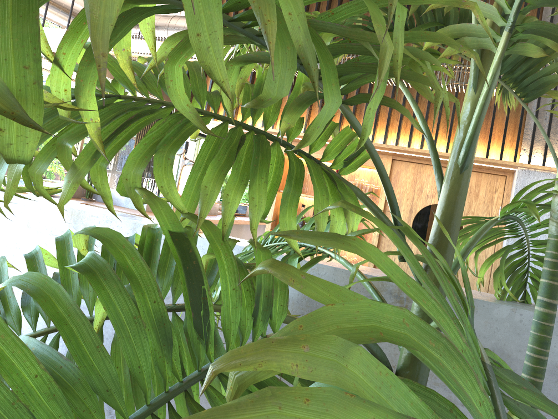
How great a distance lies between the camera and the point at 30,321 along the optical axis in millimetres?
1206

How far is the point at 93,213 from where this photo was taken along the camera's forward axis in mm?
3097

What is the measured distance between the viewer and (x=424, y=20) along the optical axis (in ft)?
5.13

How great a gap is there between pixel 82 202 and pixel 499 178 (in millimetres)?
4141

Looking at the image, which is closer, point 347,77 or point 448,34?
point 347,77

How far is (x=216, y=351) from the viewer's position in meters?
1.12

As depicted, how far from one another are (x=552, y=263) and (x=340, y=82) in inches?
40.1

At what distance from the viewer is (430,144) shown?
1.35m

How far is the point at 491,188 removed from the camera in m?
4.08

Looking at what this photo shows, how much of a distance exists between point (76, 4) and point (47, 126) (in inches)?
314

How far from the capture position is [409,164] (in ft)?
14.3

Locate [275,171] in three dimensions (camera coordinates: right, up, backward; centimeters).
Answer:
(-1, 8, -108)

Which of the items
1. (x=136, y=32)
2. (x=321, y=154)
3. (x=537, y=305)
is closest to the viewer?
(x=537, y=305)

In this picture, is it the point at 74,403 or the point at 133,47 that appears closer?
the point at 74,403

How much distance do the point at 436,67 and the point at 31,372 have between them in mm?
1293

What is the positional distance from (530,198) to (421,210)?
8.71 ft

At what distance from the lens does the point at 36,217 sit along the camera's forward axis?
3.27 m

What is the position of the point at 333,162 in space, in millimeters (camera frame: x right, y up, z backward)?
(137, 119, -1228)

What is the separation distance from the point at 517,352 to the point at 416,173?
2.37 metres

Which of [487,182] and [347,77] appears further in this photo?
[487,182]

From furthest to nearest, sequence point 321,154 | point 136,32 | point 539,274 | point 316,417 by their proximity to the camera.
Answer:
1. point 136,32
2. point 321,154
3. point 539,274
4. point 316,417

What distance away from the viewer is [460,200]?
125cm

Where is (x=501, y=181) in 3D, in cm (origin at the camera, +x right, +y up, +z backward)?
(190, 24, -405)
